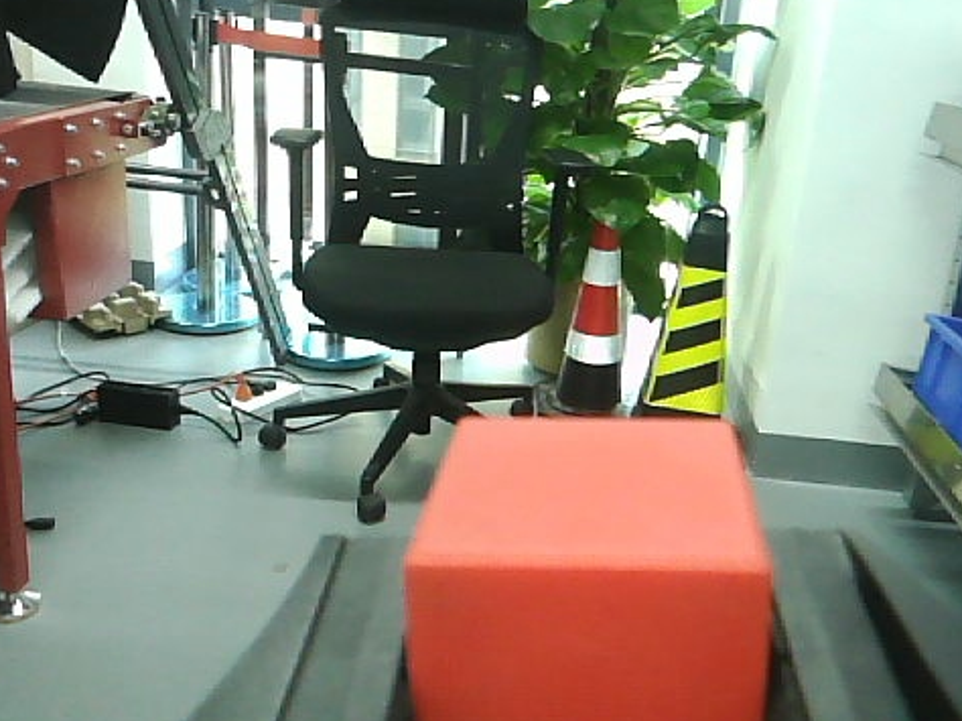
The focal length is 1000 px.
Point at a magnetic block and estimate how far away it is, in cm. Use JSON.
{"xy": [589, 571], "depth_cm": 8.3}
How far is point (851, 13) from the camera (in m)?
2.063
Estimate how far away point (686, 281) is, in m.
2.309
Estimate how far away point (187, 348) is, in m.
2.886
